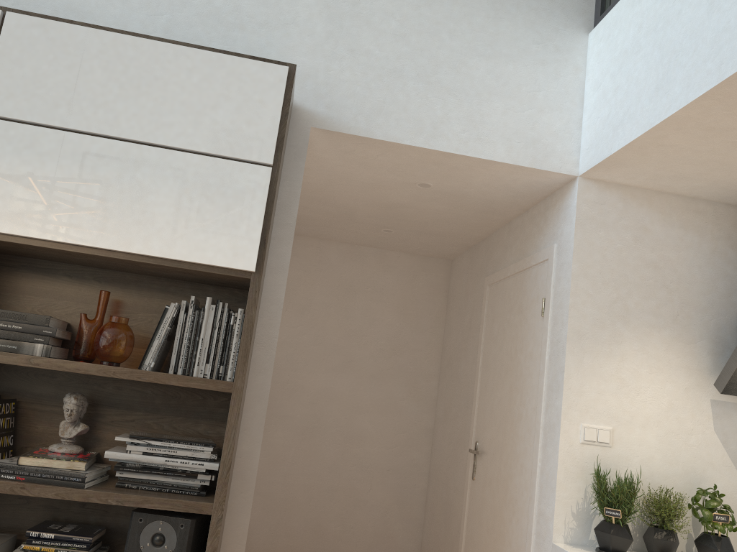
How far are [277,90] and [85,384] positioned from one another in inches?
51.0

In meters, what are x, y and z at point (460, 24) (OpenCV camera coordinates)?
(0.41, -1.13, 2.87)

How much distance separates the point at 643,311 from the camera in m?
2.78

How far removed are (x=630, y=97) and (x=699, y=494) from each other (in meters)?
1.61

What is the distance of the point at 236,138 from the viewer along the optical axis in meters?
2.27

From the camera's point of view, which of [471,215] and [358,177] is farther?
[471,215]

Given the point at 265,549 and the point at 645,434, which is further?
the point at 265,549

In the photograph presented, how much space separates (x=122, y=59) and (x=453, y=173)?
150 cm

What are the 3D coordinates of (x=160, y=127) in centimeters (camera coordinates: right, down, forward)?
(-73, -52, 223)

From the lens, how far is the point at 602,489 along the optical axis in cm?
249

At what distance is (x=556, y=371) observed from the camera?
275 centimetres

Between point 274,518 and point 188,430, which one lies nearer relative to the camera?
point 188,430

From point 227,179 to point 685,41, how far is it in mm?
1641

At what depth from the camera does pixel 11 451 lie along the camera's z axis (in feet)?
7.40

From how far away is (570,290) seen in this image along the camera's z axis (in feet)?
9.00

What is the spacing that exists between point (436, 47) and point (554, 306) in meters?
1.27

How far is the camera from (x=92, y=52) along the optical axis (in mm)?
2238

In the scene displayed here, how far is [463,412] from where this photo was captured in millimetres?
3942

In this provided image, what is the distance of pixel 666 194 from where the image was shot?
2891 millimetres

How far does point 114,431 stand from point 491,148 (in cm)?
191

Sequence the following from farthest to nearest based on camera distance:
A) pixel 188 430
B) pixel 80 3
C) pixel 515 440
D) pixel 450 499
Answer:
pixel 450 499
pixel 515 440
pixel 80 3
pixel 188 430

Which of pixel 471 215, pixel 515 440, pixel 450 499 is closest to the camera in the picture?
pixel 515 440

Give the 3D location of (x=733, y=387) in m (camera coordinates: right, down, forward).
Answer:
(1.52, 0.47, 2.66)
